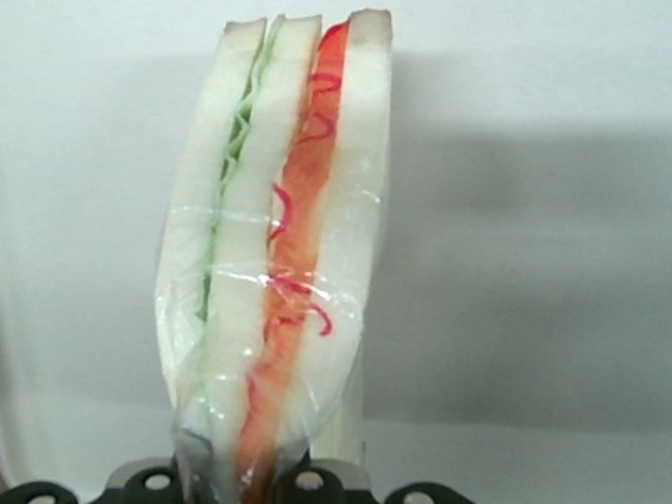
Q: delta depth the spot at [603, 195] vs the sandwich at [280, 244], in centimetres? Number only.
A: 10.4
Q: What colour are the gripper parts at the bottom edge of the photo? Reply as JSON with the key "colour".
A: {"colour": "black"}
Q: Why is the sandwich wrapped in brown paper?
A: The sandwich isn't in brown paper; its wrapping is clear plastic.
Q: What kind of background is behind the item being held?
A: A plain, pale grey-white surface
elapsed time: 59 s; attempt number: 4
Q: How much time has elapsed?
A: 59 seconds
